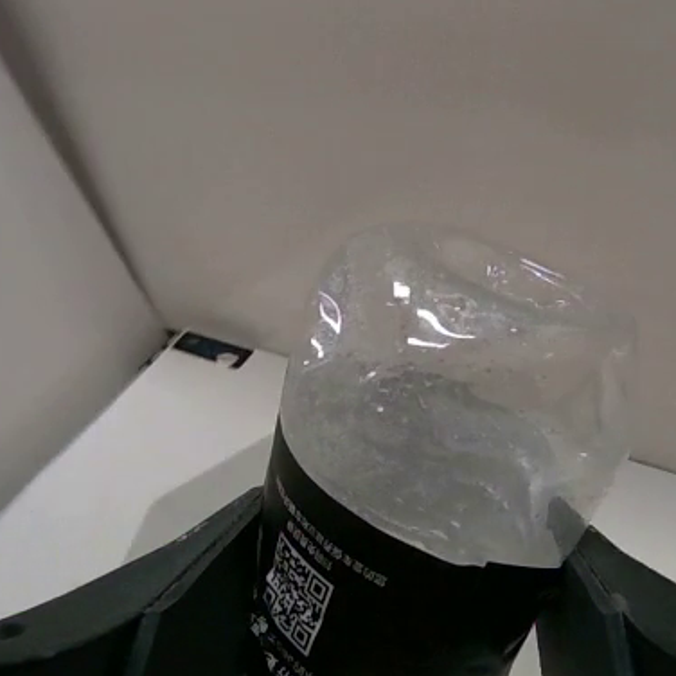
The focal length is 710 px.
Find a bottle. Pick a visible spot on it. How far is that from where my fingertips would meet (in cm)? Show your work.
Where the fingertips would meet: pixel (403, 513), depth: about 14.9 cm
Bottle: pixel (403, 595), depth: about 11.7 cm
Forward = object depth - fingertip depth = 11.7 - 14.9 = -3.2 cm
Right of the fingertips: about 0.1 cm
Down from the fingertips: about 1.0 cm
Straight-line distance = sqrt(forward^2 + right^2 + down^2) = sqrt((-3.2)^2 + 0.1^2 + 1.0^2) = 3.4 cm
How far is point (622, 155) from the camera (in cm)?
41.6
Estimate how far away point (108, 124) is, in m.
0.597
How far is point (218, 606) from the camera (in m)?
0.107
